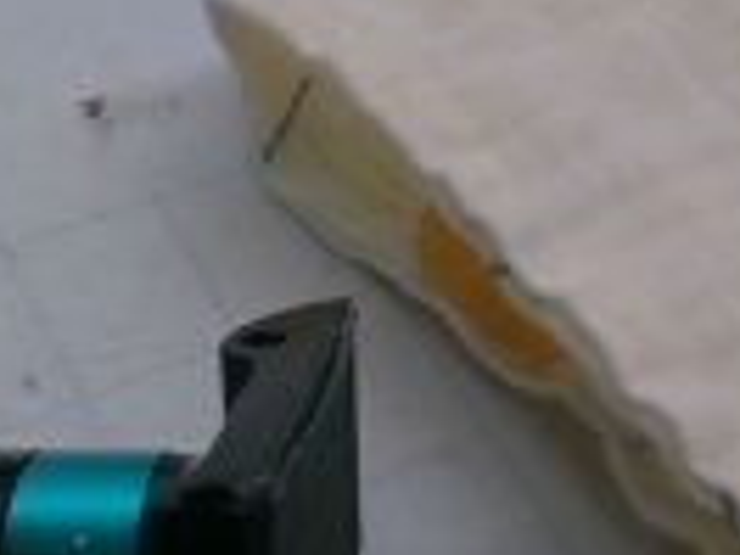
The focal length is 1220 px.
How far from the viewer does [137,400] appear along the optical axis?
0.141 m

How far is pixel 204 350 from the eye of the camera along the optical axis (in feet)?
0.480

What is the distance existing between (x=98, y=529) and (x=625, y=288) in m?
0.090

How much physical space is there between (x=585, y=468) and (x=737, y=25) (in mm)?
87

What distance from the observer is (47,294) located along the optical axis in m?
0.149

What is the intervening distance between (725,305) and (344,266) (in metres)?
0.050

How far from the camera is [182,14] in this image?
0.184 meters

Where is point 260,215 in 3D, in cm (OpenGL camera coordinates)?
(-1.4, 0.8, -16.0)

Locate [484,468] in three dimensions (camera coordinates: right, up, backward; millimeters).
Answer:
(14, -22, -140)

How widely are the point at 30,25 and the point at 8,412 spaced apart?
0.064 metres

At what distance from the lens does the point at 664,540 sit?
0.129 metres

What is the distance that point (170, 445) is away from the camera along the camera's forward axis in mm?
137

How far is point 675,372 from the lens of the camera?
139mm

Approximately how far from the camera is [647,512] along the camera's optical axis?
0.128 meters

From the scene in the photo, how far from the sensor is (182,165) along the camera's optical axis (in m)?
0.164

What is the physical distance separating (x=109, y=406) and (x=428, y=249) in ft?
0.136

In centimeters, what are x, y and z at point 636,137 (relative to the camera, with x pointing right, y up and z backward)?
(3.8, 2.0, -17.1)
